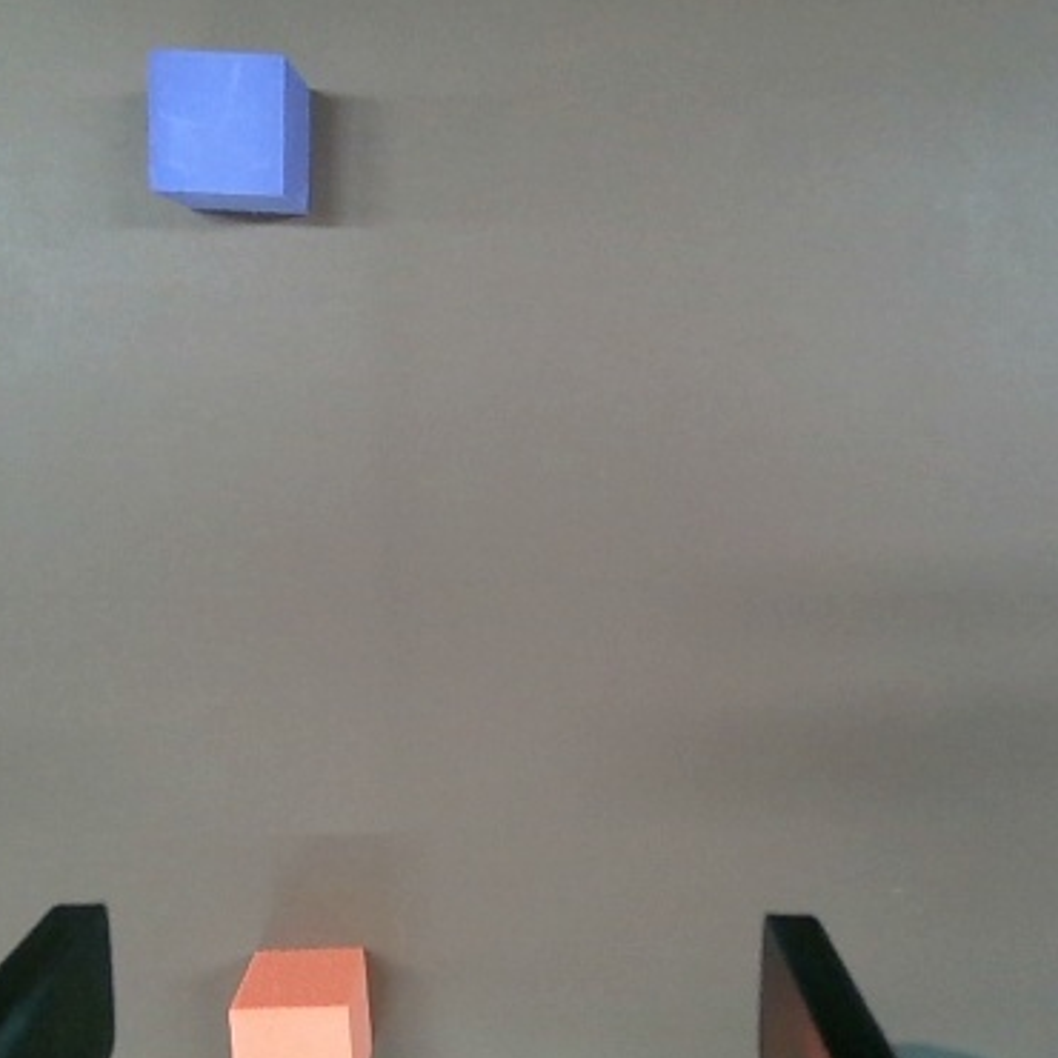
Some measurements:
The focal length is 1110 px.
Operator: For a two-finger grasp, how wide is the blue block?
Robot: 69mm
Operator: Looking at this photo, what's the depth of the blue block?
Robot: 479mm
